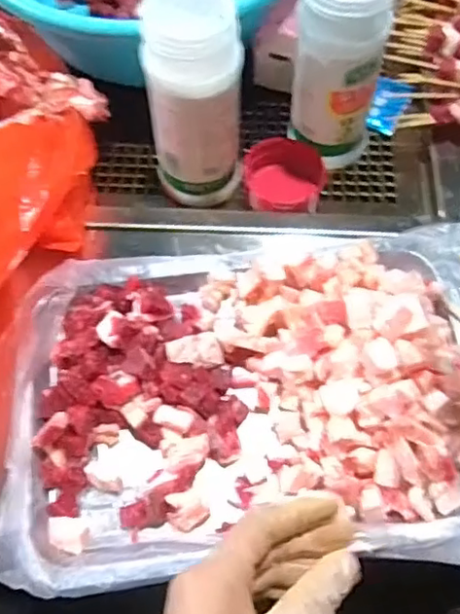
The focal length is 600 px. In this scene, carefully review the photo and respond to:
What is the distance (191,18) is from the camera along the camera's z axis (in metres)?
0.37

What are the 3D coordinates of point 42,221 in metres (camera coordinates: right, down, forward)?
(-0.130, -0.060, 0.422)

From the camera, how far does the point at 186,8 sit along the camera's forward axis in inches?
14.63

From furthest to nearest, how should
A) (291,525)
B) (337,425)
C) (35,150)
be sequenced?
1. (35,150)
2. (337,425)
3. (291,525)

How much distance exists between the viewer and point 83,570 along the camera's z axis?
0.35 m

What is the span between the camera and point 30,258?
0.50 meters

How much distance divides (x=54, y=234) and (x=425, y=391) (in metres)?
0.27

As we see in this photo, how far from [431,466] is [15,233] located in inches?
11.74

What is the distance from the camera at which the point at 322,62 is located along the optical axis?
16.74 inches

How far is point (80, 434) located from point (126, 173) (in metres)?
0.24

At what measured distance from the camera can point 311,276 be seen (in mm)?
415

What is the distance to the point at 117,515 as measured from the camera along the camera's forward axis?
1.227ft

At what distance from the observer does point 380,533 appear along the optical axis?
0.34m

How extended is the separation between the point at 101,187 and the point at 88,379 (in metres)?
0.20

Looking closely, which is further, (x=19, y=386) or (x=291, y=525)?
(x=19, y=386)

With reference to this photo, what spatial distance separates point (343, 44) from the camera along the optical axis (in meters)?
0.40

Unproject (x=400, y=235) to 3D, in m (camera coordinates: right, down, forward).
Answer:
(0.124, -0.052, 0.440)

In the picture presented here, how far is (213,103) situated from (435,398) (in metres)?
0.24

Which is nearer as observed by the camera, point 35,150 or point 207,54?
point 207,54

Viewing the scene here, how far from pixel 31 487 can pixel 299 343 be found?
0.18 meters

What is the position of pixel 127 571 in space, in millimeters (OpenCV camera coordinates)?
(-58, 151, 347)

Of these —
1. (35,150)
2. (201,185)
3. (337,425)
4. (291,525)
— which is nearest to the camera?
(291,525)
